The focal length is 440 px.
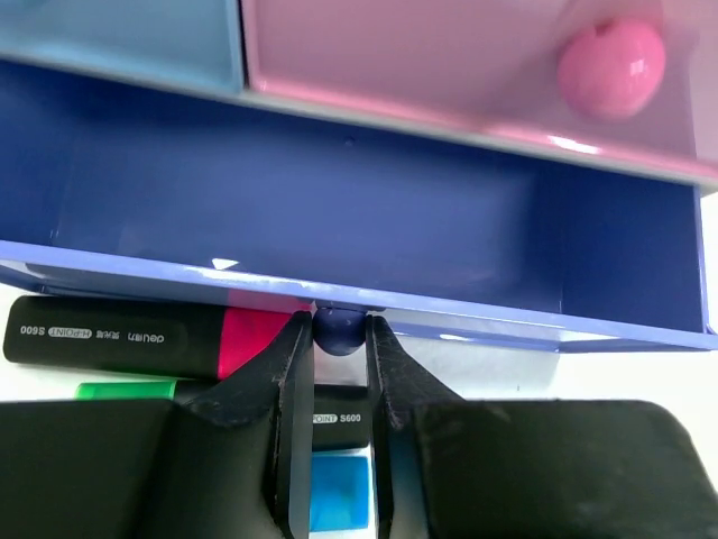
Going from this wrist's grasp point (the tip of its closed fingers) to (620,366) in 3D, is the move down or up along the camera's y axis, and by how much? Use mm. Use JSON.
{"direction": "down", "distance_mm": 28}

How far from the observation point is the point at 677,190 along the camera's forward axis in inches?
5.90

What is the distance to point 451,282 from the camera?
0.194 m

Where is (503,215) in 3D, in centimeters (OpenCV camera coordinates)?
(6.6, -2.8, 20.5)

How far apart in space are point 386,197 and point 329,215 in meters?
0.027

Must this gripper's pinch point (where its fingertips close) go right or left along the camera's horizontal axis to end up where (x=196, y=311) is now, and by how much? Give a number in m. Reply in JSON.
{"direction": "left", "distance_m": 0.052}

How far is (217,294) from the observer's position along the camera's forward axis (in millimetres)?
124

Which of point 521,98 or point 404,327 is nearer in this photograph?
point 521,98

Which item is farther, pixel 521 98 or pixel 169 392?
pixel 169 392

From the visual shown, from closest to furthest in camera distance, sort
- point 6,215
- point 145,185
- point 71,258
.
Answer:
point 71,258
point 6,215
point 145,185

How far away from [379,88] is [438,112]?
1.8 centimetres

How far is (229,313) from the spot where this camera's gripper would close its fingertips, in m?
0.041

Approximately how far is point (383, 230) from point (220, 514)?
6.30 inches

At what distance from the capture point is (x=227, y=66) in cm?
10.3

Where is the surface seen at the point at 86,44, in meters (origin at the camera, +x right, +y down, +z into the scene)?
(-0.063, -0.053, 0.100)

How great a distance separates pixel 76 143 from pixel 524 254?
0.195 meters

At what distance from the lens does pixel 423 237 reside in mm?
196

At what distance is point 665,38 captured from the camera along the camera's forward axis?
0.296 ft

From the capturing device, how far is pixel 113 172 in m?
0.174

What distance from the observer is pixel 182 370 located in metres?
0.152

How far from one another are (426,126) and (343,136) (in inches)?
3.26

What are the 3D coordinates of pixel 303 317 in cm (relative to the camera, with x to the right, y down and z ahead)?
(-1.7, 1.2, 12.5)

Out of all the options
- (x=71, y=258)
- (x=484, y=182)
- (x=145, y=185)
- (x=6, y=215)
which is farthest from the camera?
(x=484, y=182)

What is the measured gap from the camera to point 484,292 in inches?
7.72

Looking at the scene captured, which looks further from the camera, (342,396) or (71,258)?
(342,396)

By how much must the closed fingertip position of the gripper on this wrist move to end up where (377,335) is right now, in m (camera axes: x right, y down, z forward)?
(0.010, 0.000, -0.031)

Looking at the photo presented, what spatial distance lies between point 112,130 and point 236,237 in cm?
6.6
